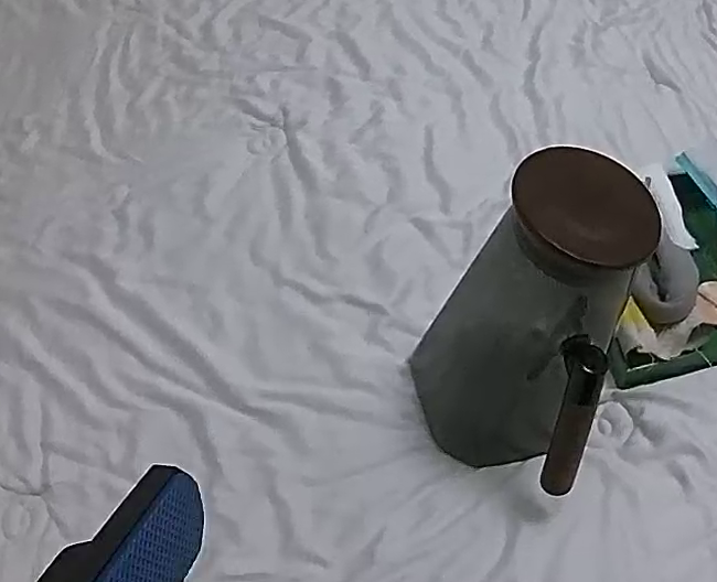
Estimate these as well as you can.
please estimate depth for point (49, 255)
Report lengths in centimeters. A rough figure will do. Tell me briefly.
Looking through the camera, point (49, 255) is about 66 centimeters away.
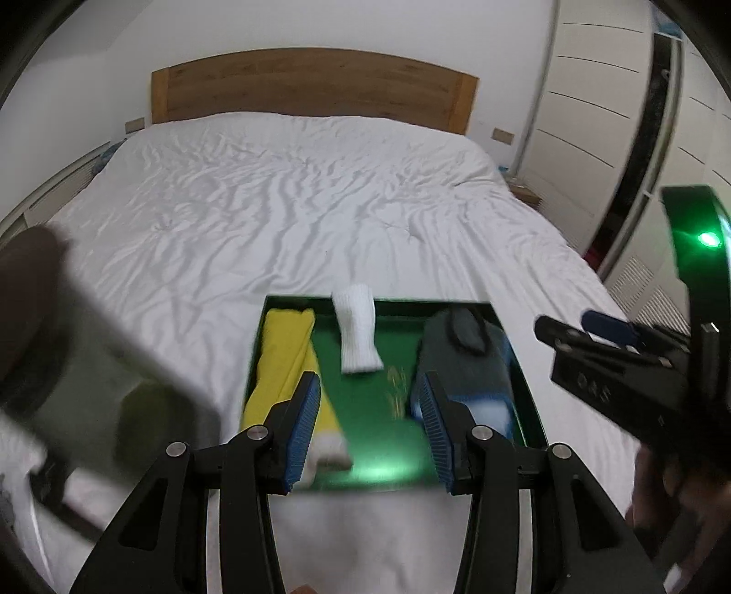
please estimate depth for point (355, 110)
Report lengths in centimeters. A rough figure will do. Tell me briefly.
Looking through the camera, point (355, 110) is about 120 centimeters away.
